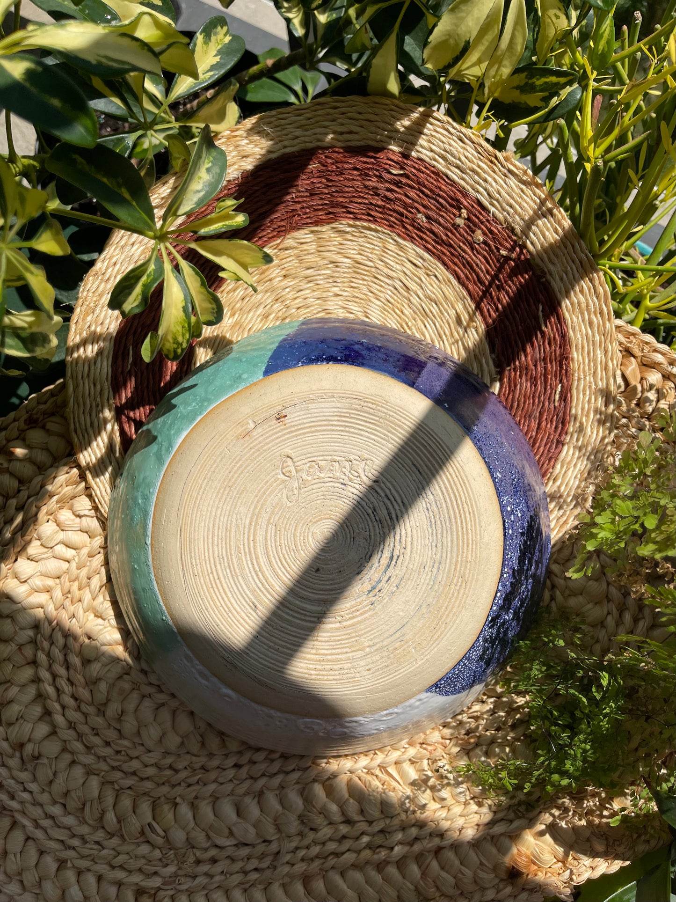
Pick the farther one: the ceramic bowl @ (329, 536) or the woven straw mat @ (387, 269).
The woven straw mat.
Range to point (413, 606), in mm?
530 mm.
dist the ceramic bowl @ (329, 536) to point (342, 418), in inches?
2.6 in.
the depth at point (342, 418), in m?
0.537 m.
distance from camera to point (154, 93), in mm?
555 mm.
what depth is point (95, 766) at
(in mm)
611 mm.
